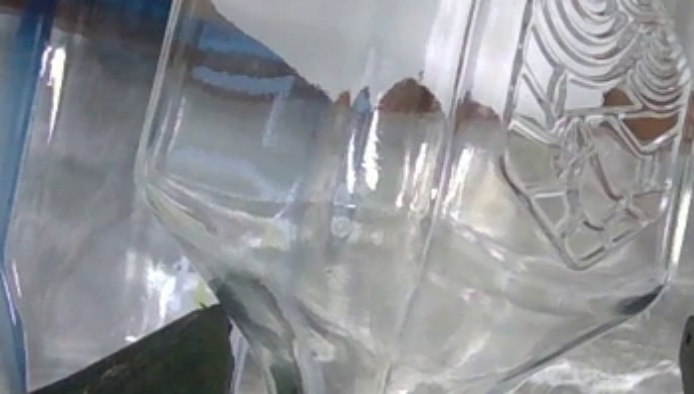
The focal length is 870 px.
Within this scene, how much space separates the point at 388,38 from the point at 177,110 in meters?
0.038

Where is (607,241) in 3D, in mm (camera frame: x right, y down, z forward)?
(34, 6, 108)

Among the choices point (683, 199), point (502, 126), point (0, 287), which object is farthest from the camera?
point (0, 287)

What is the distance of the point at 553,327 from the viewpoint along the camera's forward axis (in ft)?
0.356

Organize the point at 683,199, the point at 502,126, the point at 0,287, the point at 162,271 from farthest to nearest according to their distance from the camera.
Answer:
the point at 162,271, the point at 0,287, the point at 683,199, the point at 502,126

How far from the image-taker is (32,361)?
183mm

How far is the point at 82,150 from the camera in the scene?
189 millimetres

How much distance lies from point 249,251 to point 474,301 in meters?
0.030

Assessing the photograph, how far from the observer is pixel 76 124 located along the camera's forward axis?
18.8 centimetres

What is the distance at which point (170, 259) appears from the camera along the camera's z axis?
0.203m

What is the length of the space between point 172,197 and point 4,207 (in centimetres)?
7.5

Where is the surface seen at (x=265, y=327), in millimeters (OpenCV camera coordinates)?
(-10, 17, 117)

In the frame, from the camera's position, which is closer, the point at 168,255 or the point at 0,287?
the point at 0,287

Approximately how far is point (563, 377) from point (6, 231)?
6.64 inches

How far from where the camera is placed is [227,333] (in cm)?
14.5

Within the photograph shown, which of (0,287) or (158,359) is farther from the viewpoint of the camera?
(0,287)

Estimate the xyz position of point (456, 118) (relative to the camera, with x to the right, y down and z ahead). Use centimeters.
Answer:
(1.2, -0.9, 9.4)

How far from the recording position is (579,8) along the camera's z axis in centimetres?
10.1

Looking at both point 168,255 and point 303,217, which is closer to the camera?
point 303,217

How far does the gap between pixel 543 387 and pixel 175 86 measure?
186 millimetres

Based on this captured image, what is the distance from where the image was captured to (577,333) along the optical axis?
0.112 meters

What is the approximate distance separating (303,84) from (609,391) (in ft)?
0.663

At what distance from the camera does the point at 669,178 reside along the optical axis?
0.377 feet
